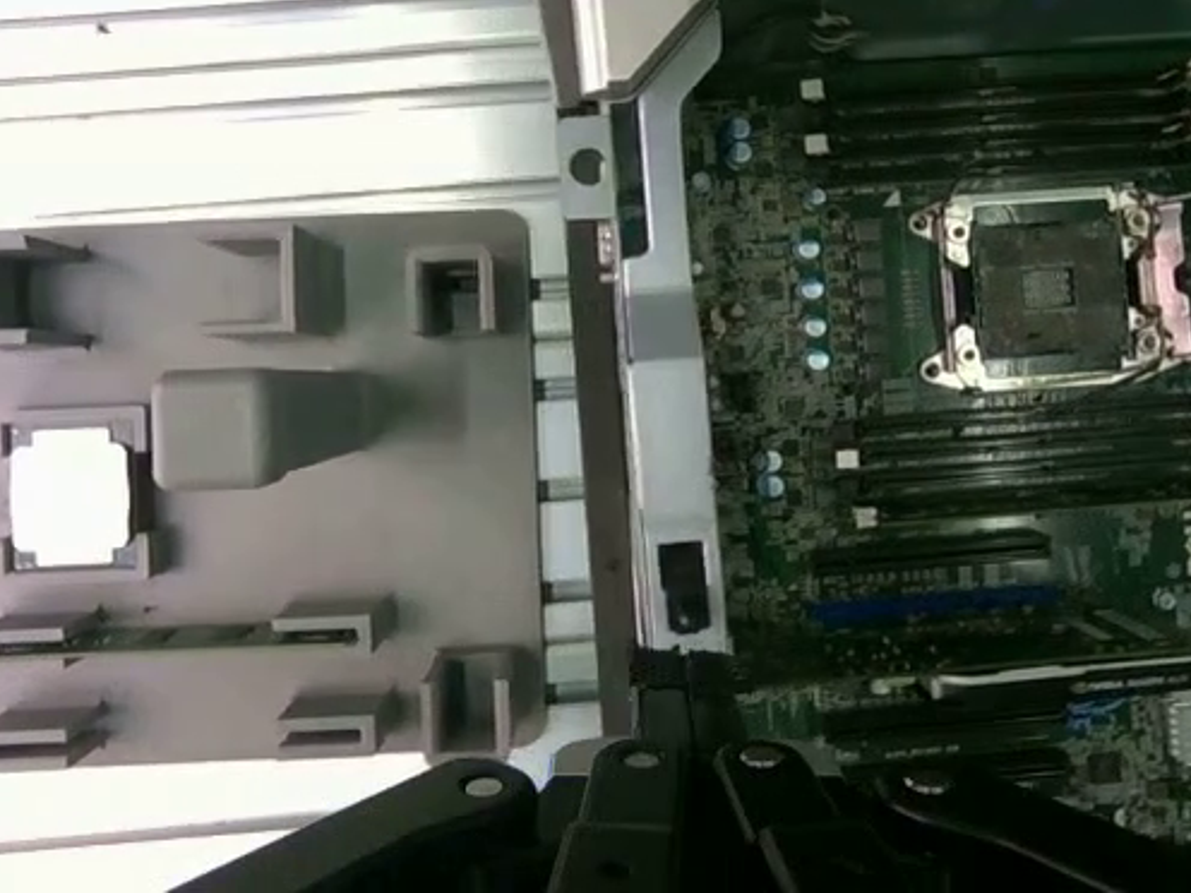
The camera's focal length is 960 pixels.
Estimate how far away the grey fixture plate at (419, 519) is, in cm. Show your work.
Physical size ~ 20.4 cm
Edges: (230, 223), (251, 758)
Size in the image = sqrt((251 - 230)**2 + (758 - 223)**2) = 535 px
Depth = focal length * physical size / size in the image = 960 * 20.4 / 535 = 36.6 cm
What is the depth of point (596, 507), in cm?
35.9
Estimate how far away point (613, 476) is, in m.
0.358
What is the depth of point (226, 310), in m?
0.367
